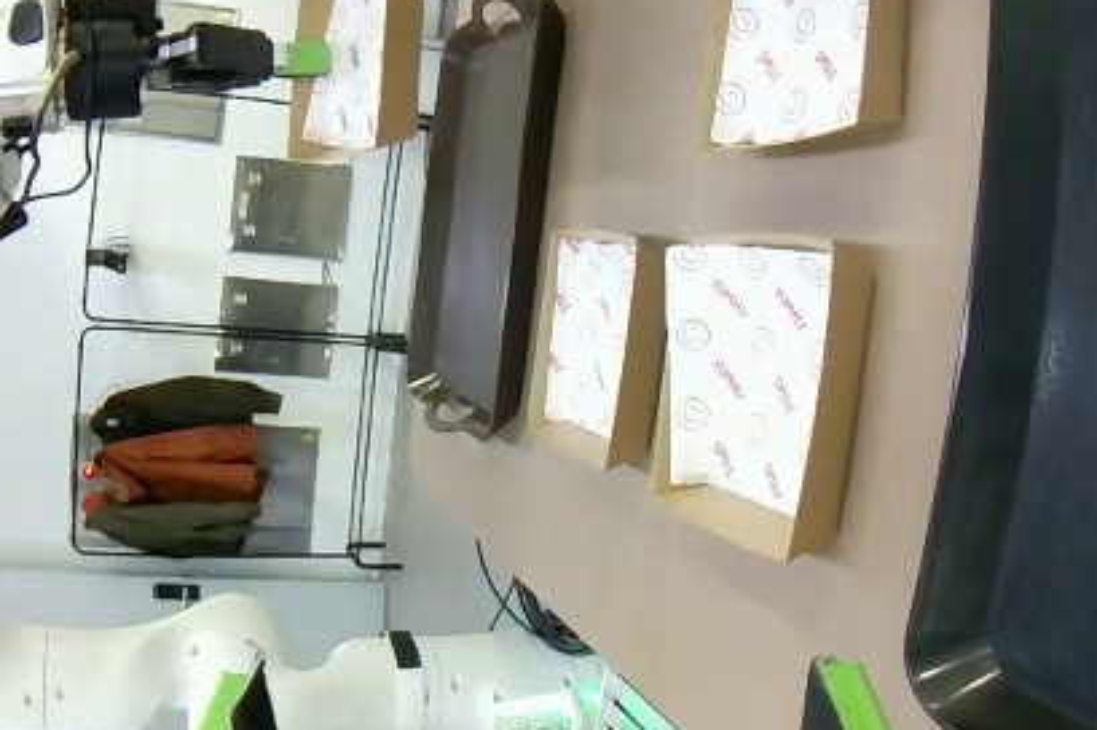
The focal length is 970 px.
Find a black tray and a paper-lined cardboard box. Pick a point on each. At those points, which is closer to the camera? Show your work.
Black tray: pixel (489, 165), depth ≈ 89.9 cm
Paper-lined cardboard box: pixel (631, 401), depth ≈ 59.2 cm
Comparison: 59.2 < 89.9
Answer: paper-lined cardboard box
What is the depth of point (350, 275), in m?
4.24
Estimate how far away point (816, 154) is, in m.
0.46
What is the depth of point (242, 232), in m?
4.04
